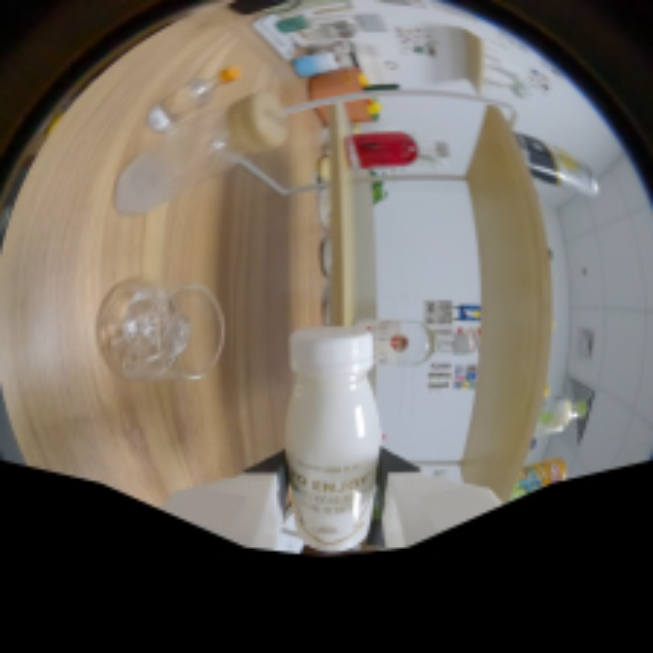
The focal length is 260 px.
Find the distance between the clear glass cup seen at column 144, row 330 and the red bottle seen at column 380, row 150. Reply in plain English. I get 9.3 inches.
